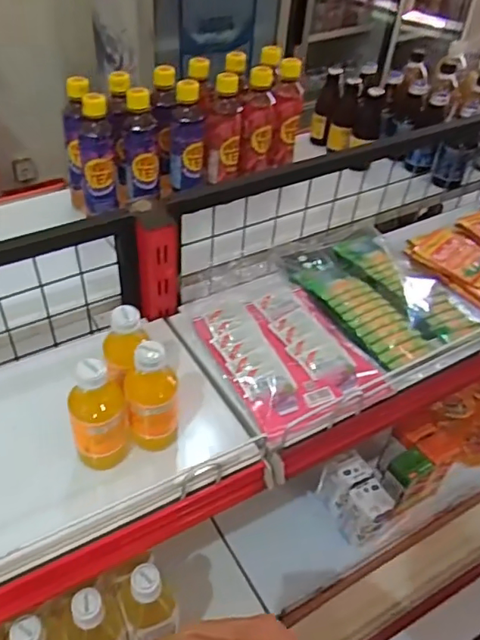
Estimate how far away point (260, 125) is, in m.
0.826
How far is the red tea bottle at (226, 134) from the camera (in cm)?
82.6
